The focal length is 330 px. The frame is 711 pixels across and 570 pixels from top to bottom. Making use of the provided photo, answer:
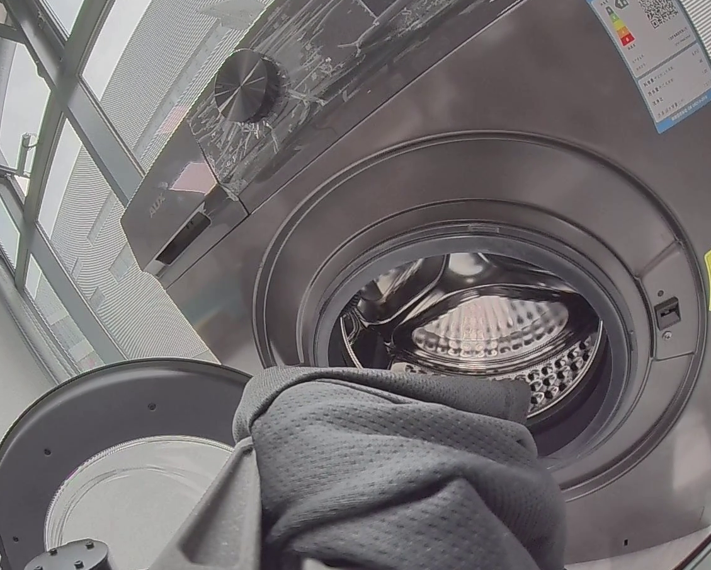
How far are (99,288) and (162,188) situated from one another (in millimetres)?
2173

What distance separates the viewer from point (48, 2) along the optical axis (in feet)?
2.854

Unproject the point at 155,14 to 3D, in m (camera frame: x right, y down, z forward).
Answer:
(-0.714, -1.071, 0.868)

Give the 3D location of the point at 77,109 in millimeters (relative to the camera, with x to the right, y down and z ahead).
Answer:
(-1272, -848, 1047)

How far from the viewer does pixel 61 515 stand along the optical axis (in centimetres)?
21.0

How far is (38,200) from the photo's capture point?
1.587m

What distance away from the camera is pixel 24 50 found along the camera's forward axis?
99.6 centimetres

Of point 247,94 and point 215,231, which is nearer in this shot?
point 247,94

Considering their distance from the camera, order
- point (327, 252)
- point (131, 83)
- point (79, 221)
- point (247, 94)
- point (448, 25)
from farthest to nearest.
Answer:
1. point (79, 221)
2. point (131, 83)
3. point (327, 252)
4. point (247, 94)
5. point (448, 25)

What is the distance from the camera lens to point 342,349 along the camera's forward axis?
0.417 metres

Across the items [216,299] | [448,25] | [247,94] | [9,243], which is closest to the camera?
[448,25]

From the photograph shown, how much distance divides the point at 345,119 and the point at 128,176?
142.4 cm

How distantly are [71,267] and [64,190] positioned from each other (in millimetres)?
706

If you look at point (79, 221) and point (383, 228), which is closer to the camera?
point (383, 228)

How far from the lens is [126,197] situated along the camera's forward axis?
45.56 inches

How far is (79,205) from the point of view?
1.467m

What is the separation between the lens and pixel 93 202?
140.5 cm

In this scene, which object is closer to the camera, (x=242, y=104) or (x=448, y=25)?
(x=448, y=25)

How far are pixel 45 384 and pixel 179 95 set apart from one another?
133.28 inches

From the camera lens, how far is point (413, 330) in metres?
0.682

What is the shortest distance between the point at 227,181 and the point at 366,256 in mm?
143

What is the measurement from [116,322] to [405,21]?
99.75 inches

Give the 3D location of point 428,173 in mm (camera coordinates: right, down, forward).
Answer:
(55, -80, 235)
